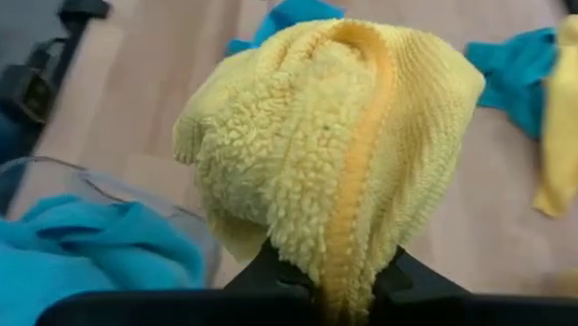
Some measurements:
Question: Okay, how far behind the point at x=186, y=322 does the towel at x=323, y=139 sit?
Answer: 4.4 cm

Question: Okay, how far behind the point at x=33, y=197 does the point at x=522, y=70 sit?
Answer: 9.6 cm

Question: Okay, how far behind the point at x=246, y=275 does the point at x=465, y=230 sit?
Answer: 31.7 cm

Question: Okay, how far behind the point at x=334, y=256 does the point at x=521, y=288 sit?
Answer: 29.0 cm

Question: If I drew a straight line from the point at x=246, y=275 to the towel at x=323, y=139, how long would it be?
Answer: 3.4 cm

